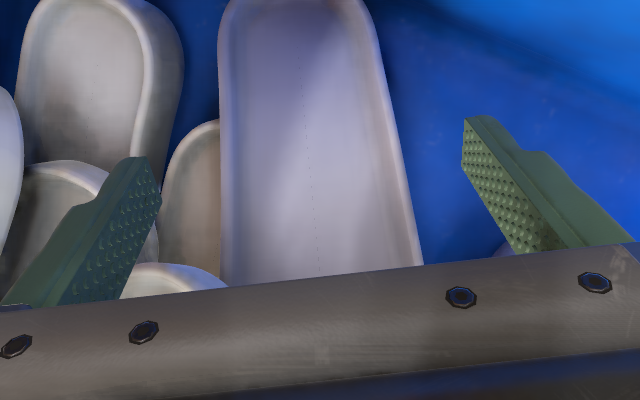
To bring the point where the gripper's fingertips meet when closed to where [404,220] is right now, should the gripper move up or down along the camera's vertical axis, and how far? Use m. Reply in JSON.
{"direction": "down", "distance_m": 0.024}

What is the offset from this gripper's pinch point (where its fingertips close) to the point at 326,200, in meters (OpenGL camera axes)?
(0.008, -0.014, -0.060)

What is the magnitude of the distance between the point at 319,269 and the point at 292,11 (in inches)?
5.55

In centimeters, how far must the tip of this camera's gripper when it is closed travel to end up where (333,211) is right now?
6.4

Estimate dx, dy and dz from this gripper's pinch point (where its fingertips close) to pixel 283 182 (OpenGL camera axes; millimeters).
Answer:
(-14, -5, -60)

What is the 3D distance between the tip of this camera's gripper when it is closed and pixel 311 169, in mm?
61

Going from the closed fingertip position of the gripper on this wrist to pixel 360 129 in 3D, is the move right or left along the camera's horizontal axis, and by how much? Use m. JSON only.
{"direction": "right", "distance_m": 0.025}

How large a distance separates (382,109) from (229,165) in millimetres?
78

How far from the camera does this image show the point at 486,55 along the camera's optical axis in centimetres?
27.5

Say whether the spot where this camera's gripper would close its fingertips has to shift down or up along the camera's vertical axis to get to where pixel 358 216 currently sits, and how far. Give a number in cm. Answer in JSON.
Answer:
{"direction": "down", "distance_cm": 2.2}

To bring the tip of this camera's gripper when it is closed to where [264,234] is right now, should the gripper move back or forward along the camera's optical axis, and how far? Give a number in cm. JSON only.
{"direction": "forward", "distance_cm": 5.8}

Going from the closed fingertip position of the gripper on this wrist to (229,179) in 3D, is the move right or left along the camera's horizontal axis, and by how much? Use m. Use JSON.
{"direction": "left", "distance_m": 0.038}

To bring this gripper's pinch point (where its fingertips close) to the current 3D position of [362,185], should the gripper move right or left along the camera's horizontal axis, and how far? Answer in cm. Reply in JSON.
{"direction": "right", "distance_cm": 2.6}

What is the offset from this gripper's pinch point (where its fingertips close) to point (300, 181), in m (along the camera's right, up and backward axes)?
(-0.005, -0.005, -0.061)

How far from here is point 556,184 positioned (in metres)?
0.116

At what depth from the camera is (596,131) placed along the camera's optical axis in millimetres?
279

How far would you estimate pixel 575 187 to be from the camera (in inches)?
4.49

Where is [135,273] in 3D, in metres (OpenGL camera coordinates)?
(-0.076, -0.030, -0.186)

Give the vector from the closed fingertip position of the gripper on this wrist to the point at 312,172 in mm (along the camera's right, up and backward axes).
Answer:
(1, 0, -61)

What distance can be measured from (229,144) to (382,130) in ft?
0.242
